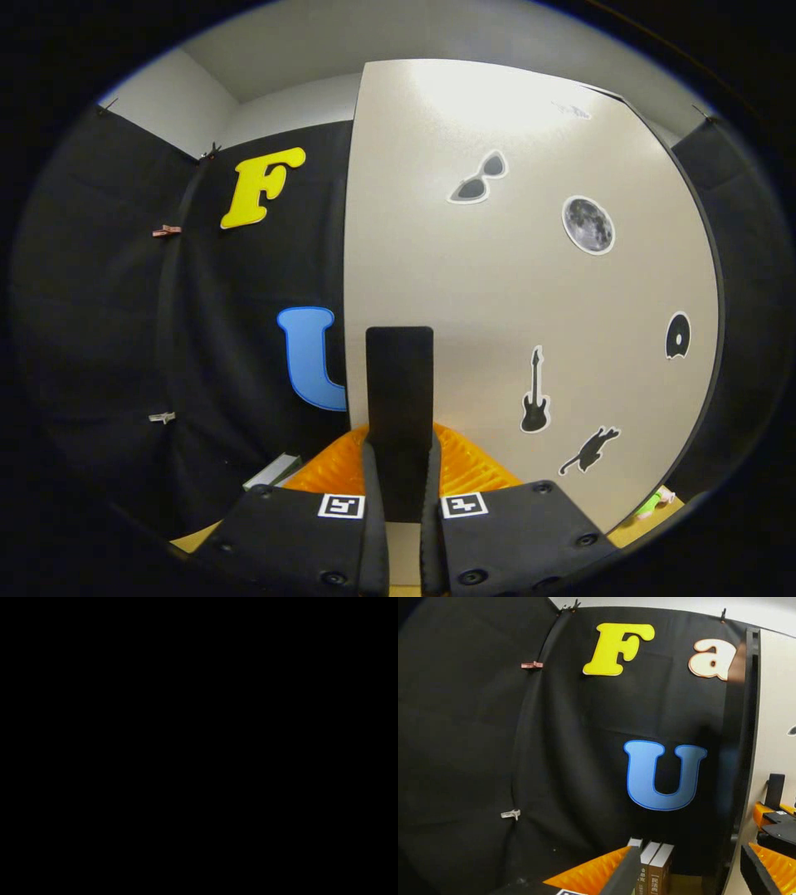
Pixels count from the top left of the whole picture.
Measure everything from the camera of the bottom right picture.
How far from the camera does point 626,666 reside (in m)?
0.86

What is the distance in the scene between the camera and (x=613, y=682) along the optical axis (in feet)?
2.85

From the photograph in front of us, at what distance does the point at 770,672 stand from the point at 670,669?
524mm

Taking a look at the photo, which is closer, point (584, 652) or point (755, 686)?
point (755, 686)

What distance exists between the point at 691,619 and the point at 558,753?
36.25 inches

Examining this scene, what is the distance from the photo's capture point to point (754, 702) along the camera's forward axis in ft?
1.11

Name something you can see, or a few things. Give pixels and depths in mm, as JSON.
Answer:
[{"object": "handle", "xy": [776, 791], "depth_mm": 285}]

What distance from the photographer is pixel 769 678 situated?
32.5cm

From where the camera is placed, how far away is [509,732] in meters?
0.89

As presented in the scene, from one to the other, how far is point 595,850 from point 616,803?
0.28m

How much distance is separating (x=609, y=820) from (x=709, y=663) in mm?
858

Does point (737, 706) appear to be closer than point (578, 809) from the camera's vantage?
Yes

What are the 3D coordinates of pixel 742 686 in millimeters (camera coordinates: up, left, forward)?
(156, -305, 378)

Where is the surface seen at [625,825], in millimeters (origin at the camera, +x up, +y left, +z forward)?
(-362, -93, 824)

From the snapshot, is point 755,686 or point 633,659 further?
point 633,659

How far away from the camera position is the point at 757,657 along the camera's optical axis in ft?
1.11

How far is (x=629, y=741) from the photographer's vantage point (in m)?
0.83

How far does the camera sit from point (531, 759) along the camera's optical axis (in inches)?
36.39
